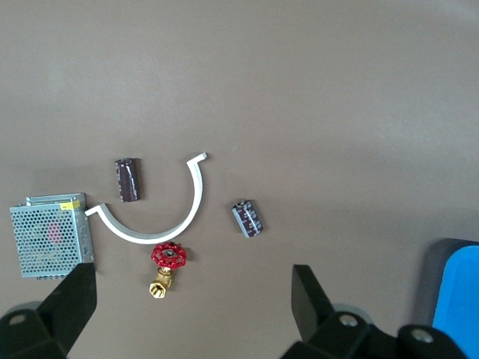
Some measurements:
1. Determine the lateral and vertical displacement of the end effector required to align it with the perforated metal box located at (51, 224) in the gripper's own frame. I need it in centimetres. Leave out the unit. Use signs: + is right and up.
[-22.9, -6.3]
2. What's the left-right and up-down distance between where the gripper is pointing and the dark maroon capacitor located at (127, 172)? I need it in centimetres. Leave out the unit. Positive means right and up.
[-11.5, 1.2]
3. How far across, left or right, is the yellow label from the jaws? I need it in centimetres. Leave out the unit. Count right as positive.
-19.8
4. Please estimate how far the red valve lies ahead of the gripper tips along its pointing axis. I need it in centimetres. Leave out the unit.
30.4
